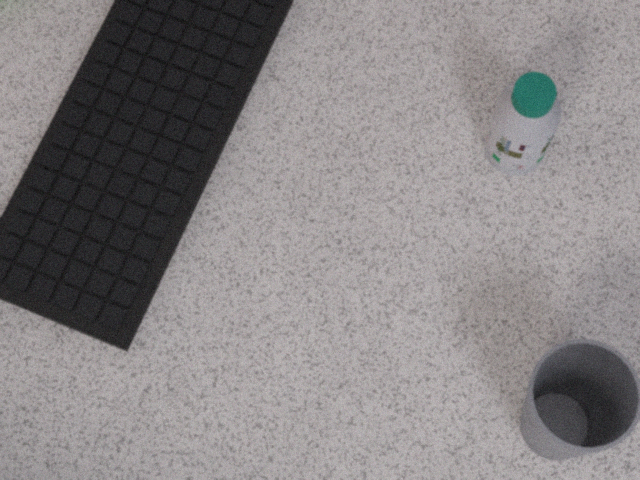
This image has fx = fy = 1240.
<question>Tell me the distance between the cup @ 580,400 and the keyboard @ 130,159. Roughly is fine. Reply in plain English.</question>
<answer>They're about 0.38 m apart.</answer>
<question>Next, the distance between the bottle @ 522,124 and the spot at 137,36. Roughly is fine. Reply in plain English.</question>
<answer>Close to 0.31 m.</answer>
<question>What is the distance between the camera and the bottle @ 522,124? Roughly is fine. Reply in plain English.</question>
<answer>0.88 m, roughly.</answer>
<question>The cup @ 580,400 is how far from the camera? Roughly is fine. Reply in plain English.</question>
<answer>Its depth is about 0.88 m.</answer>
